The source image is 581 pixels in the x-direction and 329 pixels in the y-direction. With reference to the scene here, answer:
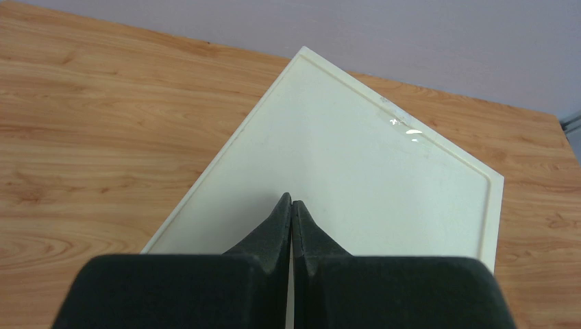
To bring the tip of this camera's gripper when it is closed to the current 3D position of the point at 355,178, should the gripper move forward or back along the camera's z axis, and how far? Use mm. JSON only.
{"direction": "forward", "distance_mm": 22}

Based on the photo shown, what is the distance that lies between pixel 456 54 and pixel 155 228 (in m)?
0.569

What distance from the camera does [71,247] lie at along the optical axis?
0.313 metres

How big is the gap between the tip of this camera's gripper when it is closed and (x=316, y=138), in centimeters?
4.5

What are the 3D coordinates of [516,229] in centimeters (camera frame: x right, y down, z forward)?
(39.6, 11.1, 52.5)

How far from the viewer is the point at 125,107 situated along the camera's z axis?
0.395m

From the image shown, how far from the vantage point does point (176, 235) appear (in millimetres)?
132

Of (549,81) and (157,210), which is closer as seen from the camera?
(157,210)

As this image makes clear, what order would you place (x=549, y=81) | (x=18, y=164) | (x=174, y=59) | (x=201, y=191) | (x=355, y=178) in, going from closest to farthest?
(x=201, y=191) → (x=355, y=178) → (x=18, y=164) → (x=174, y=59) → (x=549, y=81)

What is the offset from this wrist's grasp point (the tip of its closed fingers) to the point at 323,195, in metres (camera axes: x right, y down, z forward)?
(0.016, -0.004, 0.012)

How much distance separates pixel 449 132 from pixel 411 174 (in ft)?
1.510

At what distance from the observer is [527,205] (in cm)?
55.9

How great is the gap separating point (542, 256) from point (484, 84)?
347 millimetres

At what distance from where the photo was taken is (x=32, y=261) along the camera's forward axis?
29.8 cm

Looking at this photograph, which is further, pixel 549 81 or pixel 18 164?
pixel 549 81

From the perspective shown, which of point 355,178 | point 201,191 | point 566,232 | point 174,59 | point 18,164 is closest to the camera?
point 201,191

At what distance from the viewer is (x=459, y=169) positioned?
197 mm

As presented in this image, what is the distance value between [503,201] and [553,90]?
309 mm

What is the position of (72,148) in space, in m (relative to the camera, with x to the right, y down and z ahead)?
(-0.270, -0.023, 0.354)

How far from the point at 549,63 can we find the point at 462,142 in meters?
0.223

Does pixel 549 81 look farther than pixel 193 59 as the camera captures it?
Yes

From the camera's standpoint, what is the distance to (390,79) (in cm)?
58.4

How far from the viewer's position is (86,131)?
367mm

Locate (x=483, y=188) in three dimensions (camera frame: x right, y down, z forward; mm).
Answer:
(126, 14, 196)

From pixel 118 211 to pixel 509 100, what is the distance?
2.600 ft

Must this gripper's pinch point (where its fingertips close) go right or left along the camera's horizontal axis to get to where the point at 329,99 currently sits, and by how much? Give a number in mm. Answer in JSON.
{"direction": "right", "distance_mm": 22}

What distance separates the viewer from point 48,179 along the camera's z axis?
1.090 feet
